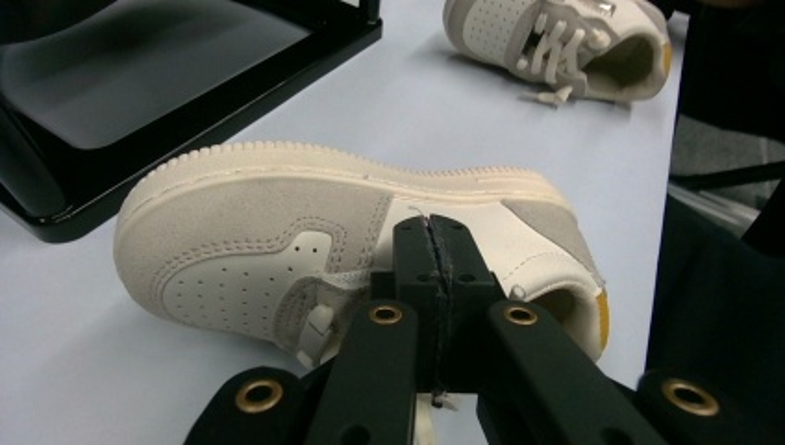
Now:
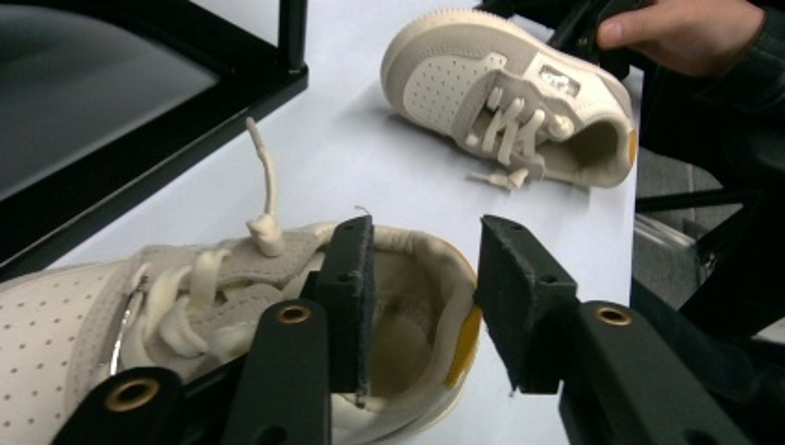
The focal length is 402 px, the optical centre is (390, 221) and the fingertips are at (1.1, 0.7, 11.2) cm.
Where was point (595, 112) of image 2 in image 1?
[630, 27]
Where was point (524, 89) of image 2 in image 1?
[566, 13]
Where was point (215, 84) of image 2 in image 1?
[309, 35]
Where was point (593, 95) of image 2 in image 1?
[628, 14]
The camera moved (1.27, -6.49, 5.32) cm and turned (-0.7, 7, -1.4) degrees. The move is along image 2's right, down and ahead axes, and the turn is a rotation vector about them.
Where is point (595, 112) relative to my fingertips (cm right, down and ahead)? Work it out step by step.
In image 1: (630, 27)
Lens distortion: small
Without the rotation = (630, 27) rotated by (0.7, -7, 1.4) degrees = (573, 38)
Parallax in y = 38 - 112 = -74 px
Pixels from centre = 38 - 221 = -183 px
Depth = (focal length · move down - pixels from centre · move ahead) / parallax = (402 · (-6.49) - (-183) · 5.32) / (-74) = (-2608.98 - (-973.56)) / (-74) = -1635.42 / (-74) = 22.1 cm
Right of the camera = (x - centre x) · depth / focal length = (595 - 390) · 22.1 / 402 = 11.3 cm
Down from the camera = (y - centre y) · depth / focal length = (112 - 221) · 22.1 / 402 = -6.0 cm
From the fingertips = (right, down, depth) - fingertips = (11.3, -6.0, 22.1) - (1.1, 0.7, 11.2) = (10.2, -6.7, 10.9) cm
Would the fingertips close on that exact spot? no
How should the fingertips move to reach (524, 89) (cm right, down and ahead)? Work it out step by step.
In image 1: (566, 13)
Lens distortion: small
Without the rotation = (566, 13) rotated by (0.7, -7, 1.4) degrees = (516, 20)
Parallax in y = 20 - 89 = -69 px
Pixels from centre = 20 - 221 = -201 px
Depth = (focal length · move down - pixels from centre · move ahead) / parallax = (402 · (-6.49) - (-201) · 5.32) / (-69) = (-2608.98 - (-1069.32)) / (-69) = -1539.66 / (-69) = 22.3 cm
Right of the camera = (x - centre x) · depth / focal length = (524 - 390) · 22.3 / 402 = 7.4 cm
Down from the camera = (y - centre y) · depth / focal length = (89 - 221) · 22.3 / 402 = -7.3 cm
From the fingertips = (right, down, depth) - fingertips = (7.4, -7.3, 22.3) - (1.1, 0.7, 11.2) = (6.3, -8.0, 11.1) cm
Would the fingertips close on that exact spot? no
